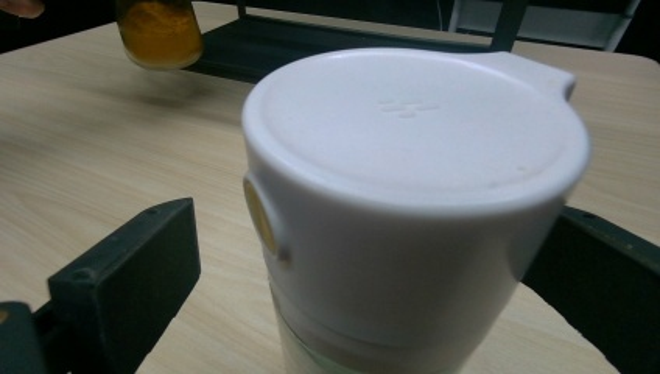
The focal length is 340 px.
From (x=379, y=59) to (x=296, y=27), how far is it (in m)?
0.524

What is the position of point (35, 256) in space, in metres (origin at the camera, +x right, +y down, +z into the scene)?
(-0.178, 0.042, 0.203)

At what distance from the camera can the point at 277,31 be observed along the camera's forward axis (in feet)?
1.726

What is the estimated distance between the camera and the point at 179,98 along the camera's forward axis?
36.8 cm

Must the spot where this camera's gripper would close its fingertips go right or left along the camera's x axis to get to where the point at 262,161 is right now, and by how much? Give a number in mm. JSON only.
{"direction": "left", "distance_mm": 19}

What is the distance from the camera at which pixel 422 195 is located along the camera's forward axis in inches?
1.74

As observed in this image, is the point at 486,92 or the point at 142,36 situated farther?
the point at 142,36

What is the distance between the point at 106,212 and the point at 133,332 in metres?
0.207

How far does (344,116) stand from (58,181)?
0.946 feet

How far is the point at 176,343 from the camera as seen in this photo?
6.51 inches

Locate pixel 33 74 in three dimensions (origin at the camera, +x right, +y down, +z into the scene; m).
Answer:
(-0.362, -0.138, 0.411)

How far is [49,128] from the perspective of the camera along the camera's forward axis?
316 mm

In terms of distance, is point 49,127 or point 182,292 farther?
point 49,127

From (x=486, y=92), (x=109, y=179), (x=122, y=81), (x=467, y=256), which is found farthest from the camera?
(x=122, y=81)

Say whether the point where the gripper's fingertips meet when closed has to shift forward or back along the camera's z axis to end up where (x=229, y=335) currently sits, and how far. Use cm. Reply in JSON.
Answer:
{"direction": "forward", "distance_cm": 5.7}

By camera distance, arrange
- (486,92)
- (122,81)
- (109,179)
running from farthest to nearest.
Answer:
(122,81)
(109,179)
(486,92)

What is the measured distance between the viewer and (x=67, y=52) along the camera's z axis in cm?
47.5

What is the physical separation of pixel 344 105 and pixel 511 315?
0.174 metres

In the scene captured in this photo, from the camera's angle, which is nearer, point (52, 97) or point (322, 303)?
point (322, 303)

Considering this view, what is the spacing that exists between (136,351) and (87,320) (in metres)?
0.014

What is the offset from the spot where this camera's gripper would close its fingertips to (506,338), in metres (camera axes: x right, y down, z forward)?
(0.082, 0.071, 0.060)

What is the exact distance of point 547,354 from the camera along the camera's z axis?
16.7 centimetres

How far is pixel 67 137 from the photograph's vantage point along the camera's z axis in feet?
0.999

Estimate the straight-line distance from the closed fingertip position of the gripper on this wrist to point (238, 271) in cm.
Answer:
11.4

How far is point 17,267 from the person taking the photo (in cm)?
19.7

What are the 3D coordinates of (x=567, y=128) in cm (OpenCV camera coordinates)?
(4.0, -1.0, 5.7)
